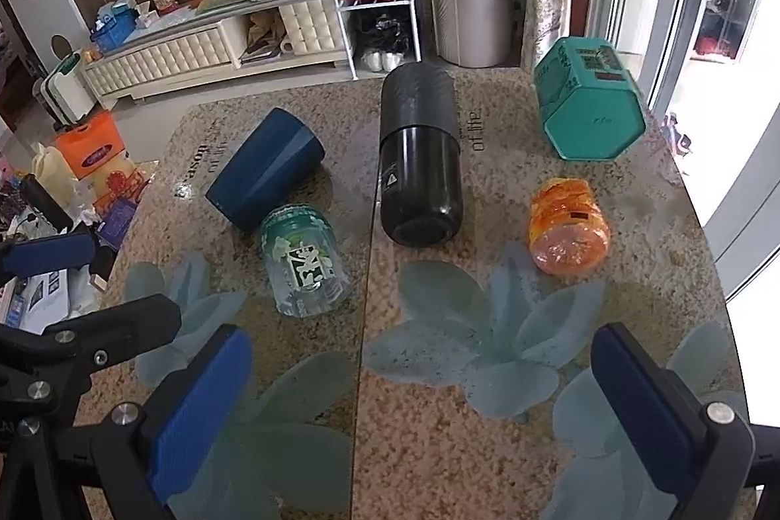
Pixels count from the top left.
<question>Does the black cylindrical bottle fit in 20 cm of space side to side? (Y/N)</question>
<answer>Y.</answer>
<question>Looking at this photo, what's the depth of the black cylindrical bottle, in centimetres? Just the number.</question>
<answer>31.7</answer>
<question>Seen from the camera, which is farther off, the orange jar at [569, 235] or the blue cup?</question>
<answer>blue cup</answer>
